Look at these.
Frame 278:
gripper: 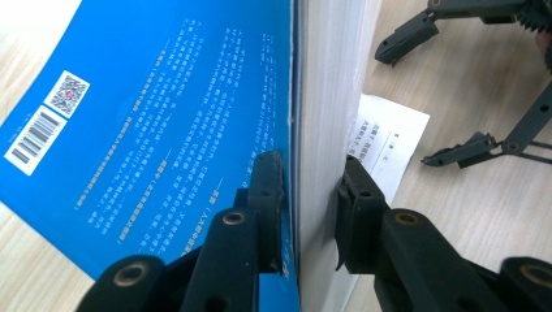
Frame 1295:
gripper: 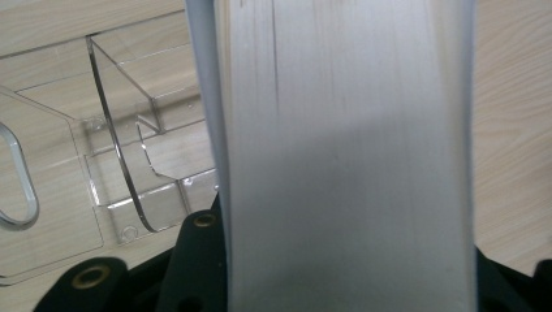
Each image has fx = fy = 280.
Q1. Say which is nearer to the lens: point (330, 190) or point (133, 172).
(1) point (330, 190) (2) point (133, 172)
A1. 1

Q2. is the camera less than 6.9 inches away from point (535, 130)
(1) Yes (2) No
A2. 2

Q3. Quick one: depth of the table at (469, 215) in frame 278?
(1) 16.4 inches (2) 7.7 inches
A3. 2

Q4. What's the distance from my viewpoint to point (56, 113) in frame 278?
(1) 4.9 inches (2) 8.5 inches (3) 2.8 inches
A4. 2

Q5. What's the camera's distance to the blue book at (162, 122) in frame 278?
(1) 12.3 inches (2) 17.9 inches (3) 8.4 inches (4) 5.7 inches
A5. 3

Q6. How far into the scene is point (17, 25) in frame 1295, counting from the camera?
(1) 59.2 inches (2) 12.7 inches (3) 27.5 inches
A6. 2

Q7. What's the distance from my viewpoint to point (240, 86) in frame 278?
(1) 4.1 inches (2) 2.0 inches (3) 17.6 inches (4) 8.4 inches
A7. 4

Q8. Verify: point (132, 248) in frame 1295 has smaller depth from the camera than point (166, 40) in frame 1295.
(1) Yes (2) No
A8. 2

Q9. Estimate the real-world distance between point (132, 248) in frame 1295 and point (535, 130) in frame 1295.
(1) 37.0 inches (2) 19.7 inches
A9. 2

